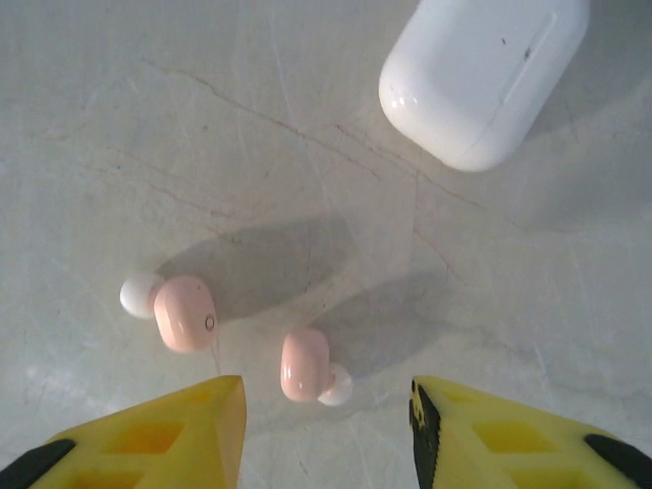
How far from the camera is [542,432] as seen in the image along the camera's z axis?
0.065 meters

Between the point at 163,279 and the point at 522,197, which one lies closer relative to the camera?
the point at 163,279

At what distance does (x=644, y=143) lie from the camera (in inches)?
5.40

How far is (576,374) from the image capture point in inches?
5.76

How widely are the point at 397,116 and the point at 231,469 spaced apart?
94mm

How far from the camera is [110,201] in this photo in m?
0.110

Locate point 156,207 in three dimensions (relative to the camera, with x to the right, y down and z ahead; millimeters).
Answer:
(-47, -11, 113)

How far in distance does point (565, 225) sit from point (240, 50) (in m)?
0.119

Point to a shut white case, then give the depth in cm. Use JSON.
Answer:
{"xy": [478, 70], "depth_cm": 10.1}

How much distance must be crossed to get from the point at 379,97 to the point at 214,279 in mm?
71

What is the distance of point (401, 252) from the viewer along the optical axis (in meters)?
0.127

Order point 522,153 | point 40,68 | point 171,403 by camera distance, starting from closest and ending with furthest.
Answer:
point 171,403 < point 40,68 < point 522,153

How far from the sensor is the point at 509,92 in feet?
0.338

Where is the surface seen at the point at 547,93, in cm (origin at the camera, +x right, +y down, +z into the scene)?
(6.1, -4.1, 10.7)

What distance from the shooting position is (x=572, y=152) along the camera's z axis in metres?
0.133

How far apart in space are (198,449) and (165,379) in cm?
6.6

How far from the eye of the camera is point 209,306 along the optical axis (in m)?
0.111
